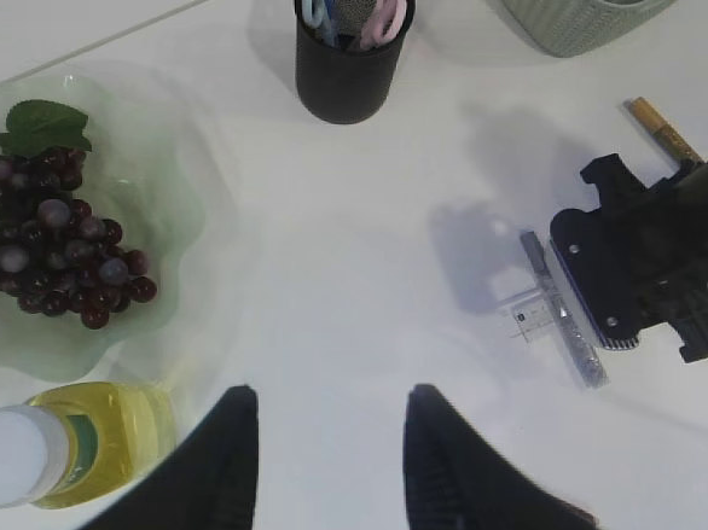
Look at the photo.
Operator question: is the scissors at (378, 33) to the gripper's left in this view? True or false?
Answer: False
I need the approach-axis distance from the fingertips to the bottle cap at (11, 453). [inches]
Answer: Still 3.8 inches.
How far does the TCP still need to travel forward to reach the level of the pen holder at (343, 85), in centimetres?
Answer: 36.1 centimetres forward.
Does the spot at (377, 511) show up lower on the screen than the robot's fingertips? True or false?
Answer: True.
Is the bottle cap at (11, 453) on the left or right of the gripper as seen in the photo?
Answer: The bottle cap at (11, 453)? left.
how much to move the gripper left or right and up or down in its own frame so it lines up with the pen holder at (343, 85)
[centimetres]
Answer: Move the gripper 1.1 centimetres to the right and 4.2 centimetres up.
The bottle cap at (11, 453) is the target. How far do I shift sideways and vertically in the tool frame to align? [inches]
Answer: In the gripper's frame, pointing the fingers straight at the bottle cap at (11, 453) calls for a shift of 5.0 inches to the left and 3.2 inches down.
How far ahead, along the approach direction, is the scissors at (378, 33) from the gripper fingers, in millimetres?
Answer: Around 333 millimetres to go.
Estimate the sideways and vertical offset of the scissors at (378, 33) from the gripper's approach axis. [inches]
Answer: Aligning the claw with the scissors at (378, 33) in the end effector's frame takes 1.3 inches to the right and 3.0 inches up.
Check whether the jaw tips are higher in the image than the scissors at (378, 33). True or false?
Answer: False.
